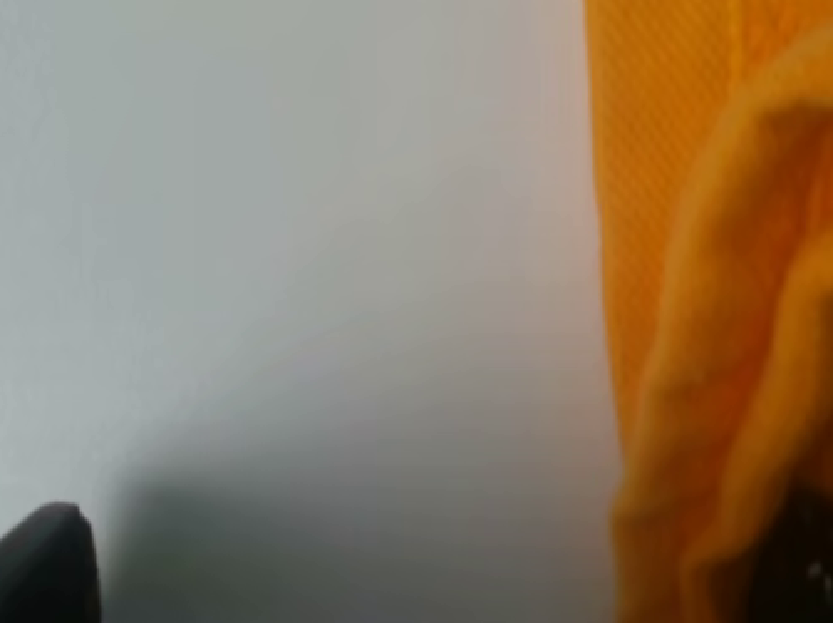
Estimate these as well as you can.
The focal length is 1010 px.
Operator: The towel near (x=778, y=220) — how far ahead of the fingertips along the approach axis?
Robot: 0.006 m.
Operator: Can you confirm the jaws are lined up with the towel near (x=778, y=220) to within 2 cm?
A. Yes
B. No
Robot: B.
